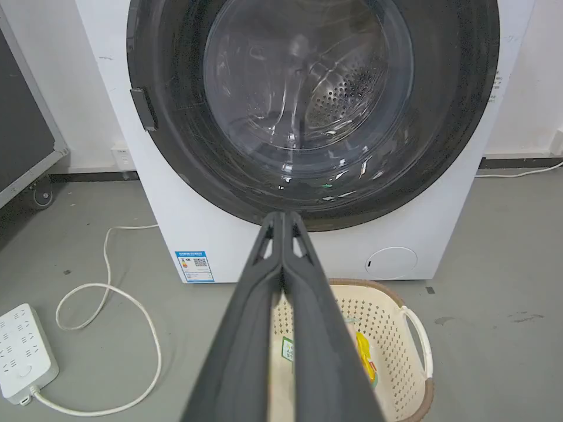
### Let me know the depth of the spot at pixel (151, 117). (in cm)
41.6 cm.

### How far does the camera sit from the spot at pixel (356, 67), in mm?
426 mm.

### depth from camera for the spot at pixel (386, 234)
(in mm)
586 mm.

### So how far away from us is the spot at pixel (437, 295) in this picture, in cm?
67.5 cm.

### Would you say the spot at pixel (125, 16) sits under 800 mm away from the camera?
Yes.

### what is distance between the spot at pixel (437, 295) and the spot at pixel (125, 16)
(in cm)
80.1 cm.

